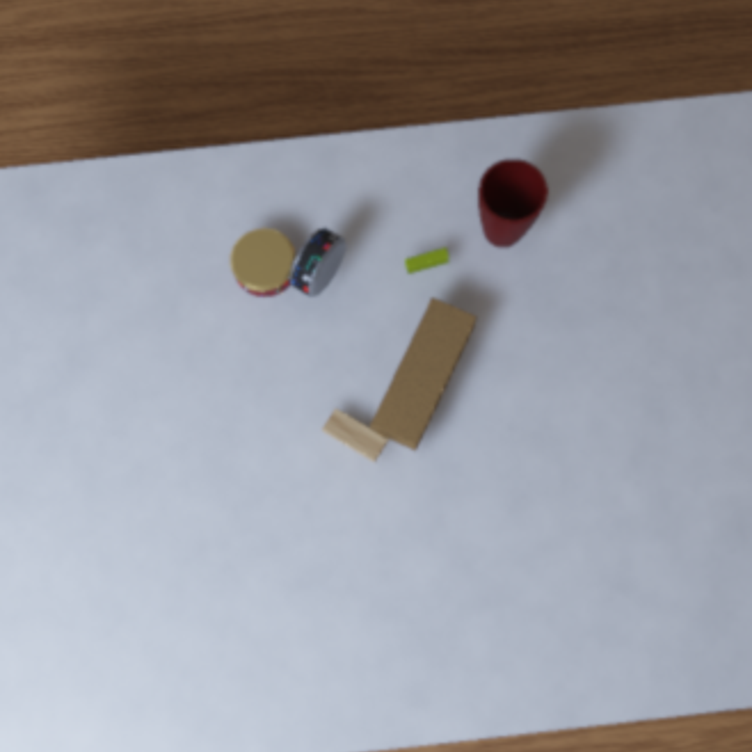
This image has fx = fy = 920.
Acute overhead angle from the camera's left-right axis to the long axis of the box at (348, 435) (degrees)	32
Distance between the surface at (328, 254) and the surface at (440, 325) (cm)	16.2
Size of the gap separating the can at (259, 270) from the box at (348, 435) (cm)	17.1
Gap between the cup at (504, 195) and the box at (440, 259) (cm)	5.1
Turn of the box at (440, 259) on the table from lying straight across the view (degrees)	16
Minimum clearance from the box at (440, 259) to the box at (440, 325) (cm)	5.2
